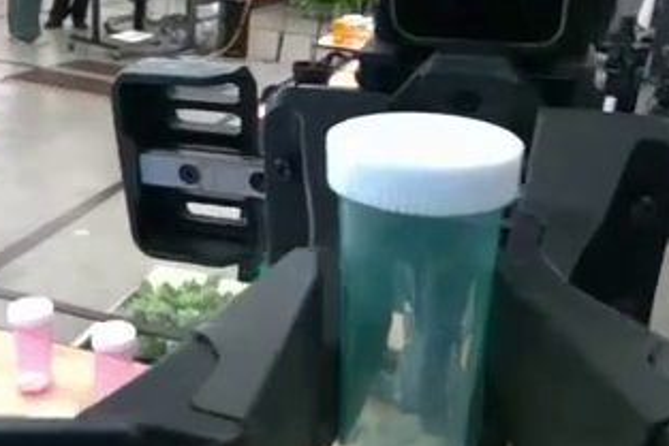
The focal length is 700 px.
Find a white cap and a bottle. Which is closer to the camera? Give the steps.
White cap: at (419, 165), depth ~ 8.4 cm
Bottle: at (30, 310), depth ~ 44.9 cm
Depths: 8.4 < 44.9
Closer: white cap
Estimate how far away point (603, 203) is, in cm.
14.0
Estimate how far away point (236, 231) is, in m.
0.184
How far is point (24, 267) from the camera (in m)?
2.481
